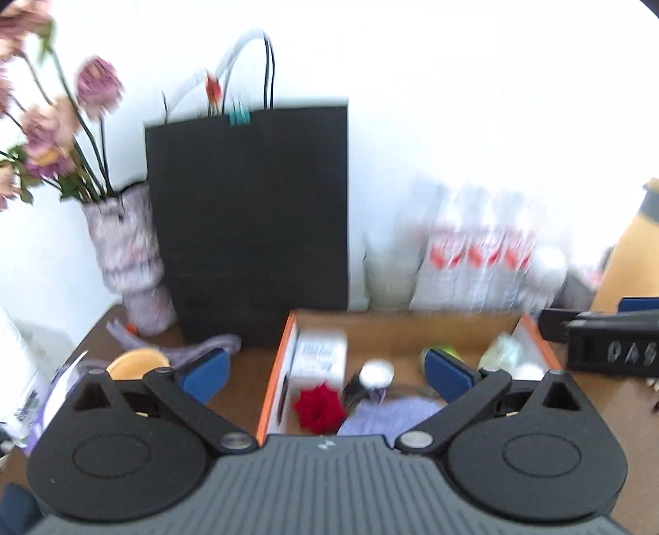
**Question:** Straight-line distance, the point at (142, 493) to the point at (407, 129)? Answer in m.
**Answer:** About 0.452 m.

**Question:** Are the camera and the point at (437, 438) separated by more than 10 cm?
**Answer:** No.

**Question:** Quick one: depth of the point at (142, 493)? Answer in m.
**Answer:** About 0.037 m.

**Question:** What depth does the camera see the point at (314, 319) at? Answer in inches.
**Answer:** About 15.7 in.

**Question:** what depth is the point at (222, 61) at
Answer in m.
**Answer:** About 0.343 m.

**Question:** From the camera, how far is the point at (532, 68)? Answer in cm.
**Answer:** About 31.3 cm.

